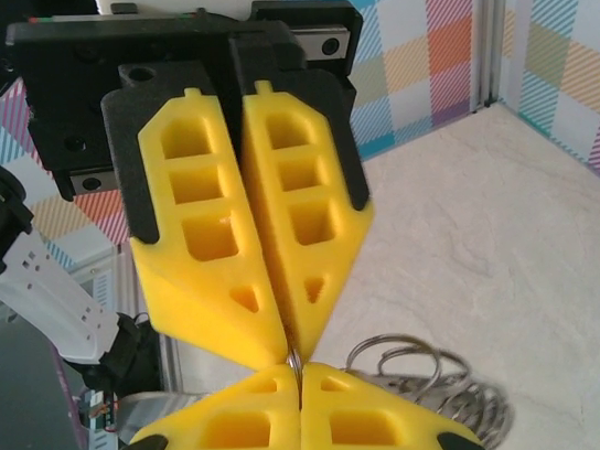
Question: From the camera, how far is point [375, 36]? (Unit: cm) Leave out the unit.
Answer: 73.9

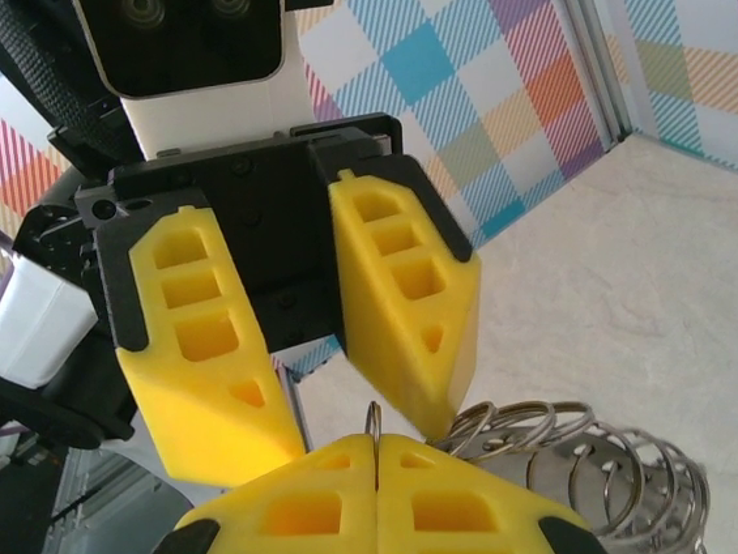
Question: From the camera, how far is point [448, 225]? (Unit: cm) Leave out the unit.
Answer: 12.4

